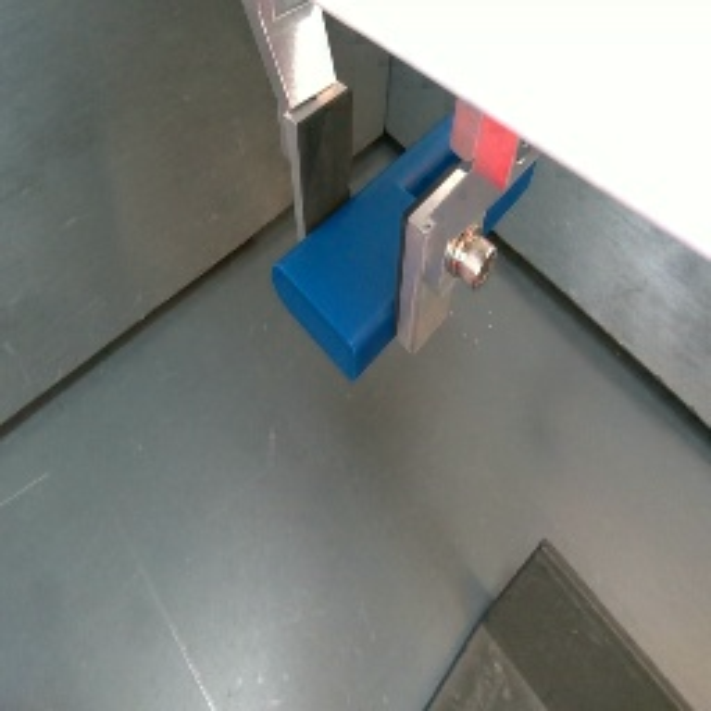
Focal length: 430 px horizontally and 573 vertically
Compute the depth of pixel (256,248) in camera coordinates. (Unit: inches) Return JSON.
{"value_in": 11.0}

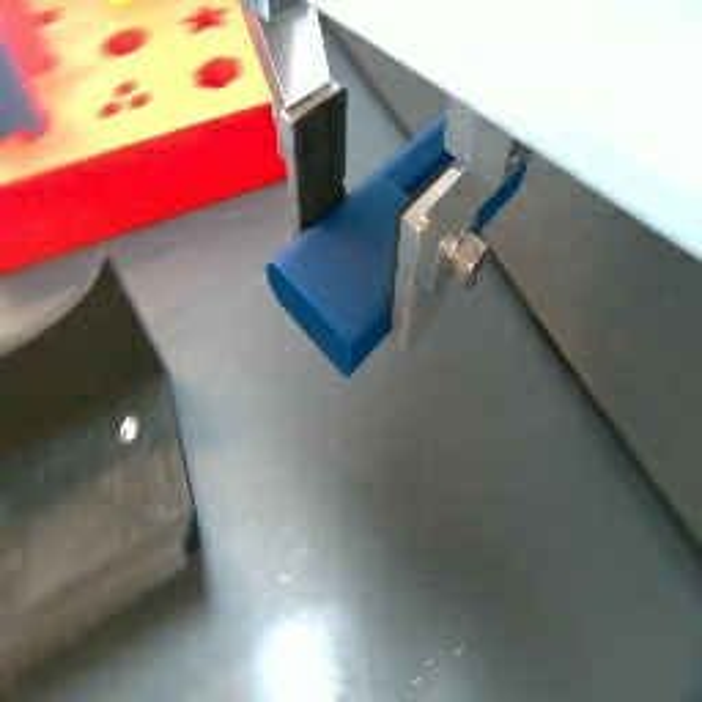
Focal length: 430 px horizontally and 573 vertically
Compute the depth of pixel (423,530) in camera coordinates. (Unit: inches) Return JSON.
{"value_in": 8.1}

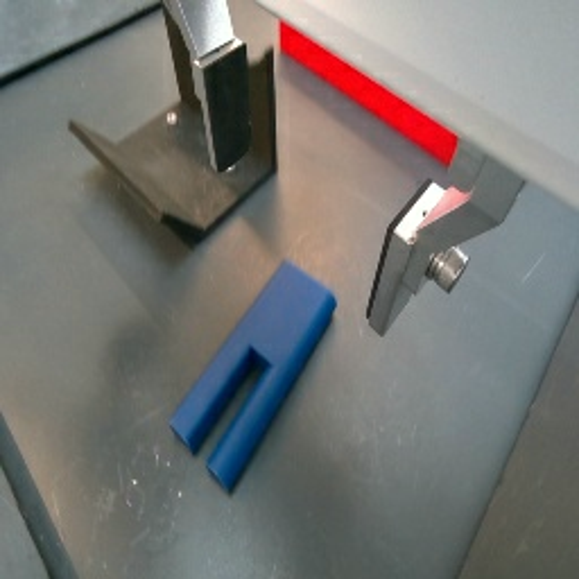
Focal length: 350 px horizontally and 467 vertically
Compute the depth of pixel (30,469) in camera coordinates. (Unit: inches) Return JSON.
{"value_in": 7.1}

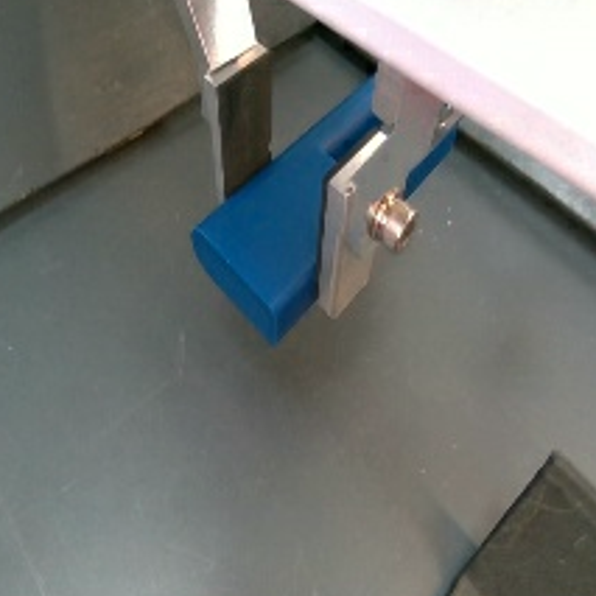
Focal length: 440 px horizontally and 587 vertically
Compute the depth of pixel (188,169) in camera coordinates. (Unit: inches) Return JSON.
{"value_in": 8.8}

